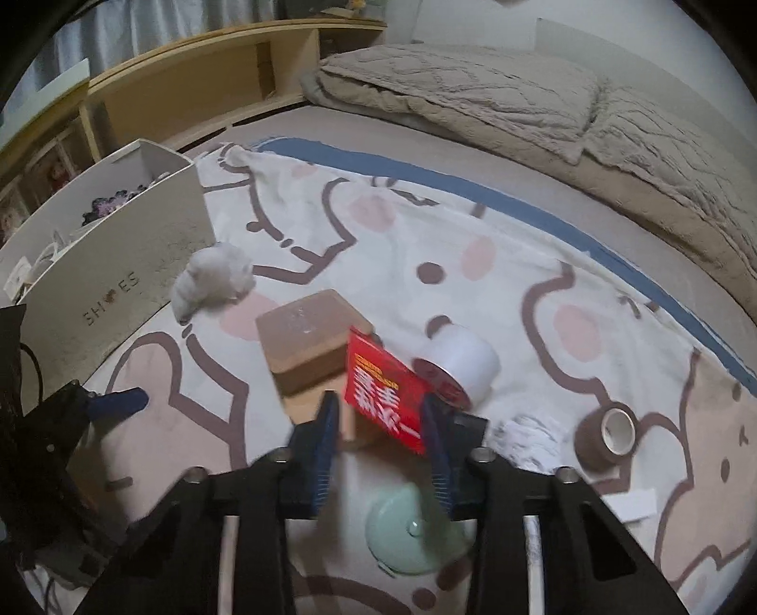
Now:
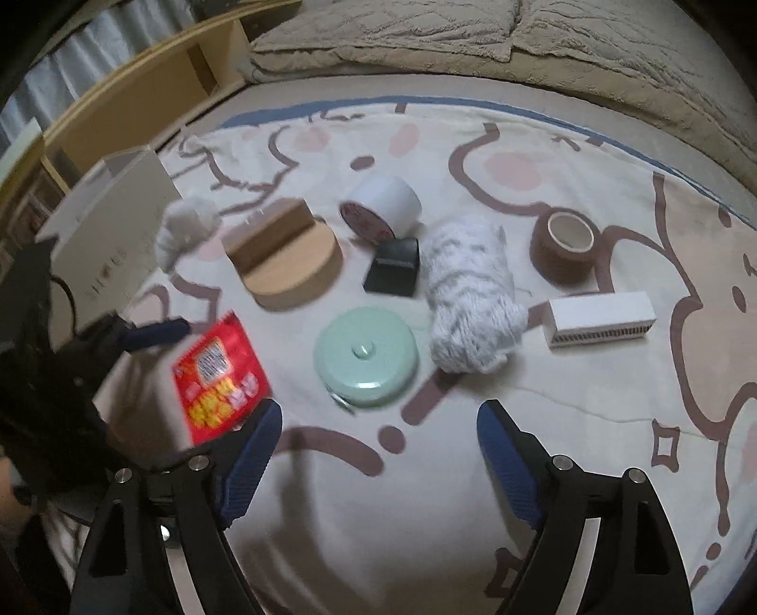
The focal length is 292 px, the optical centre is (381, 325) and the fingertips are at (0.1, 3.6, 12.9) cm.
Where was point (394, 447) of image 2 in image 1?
[425, 605]
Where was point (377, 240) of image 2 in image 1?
[444, 395]
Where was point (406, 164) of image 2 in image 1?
[478, 293]
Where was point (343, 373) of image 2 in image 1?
[393, 548]
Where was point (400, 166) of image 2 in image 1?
[471, 294]
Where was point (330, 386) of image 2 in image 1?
[378, 556]
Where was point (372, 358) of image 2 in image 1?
[423, 536]
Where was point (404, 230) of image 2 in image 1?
[478, 399]
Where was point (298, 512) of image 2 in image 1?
out of view
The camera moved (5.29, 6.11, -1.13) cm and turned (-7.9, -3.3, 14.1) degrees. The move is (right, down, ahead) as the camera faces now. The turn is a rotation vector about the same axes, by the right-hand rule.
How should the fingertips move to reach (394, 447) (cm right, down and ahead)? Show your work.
In image 1: (425, 605)
Lens distortion: too large to triangulate
Estimated depth: about 12.0 cm
Right of the camera: about 0.6 cm
Down from the camera: about 5.3 cm
From the fingertips = (right, down, depth) - fingertips = (0.6, 5.3, 12.0) - (0.1, 3.6, 12.9) = (0.5, 1.7, -0.9) cm
If I closed now, would that point be between the fingertips? maybe
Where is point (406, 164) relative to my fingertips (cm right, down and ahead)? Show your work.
In image 1: (478, 293)
Lens distortion: significant, but it mostly cancels in the depth
Corrected for the turn = (478, 293) rotated by (7.9, 3.3, -14.1) degrees = (484, 224)
Disparity in x = 484 - 406 = 78 px
Pixels from centre = 484 - 381 = 103 px
Depth = (focal length * move right - pixels from centre * move ahead) / disparity = (292 * 5.29 - 103 * (-1.13)) / 78 = (1544.68 - (-116.39)) / 78 = 1661.07 / 78 = 21.3 cm
Right of the camera: about 2.0 cm
Down from the camera: about -13.2 cm
From the fingertips = (right, down, depth) - fingertips = (2.0, -13.2, 21.3) - (0.1, 3.6, 12.9) = (1.9, -16.8, 8.4) cm
If I closed now, would that point be between the fingertips? no
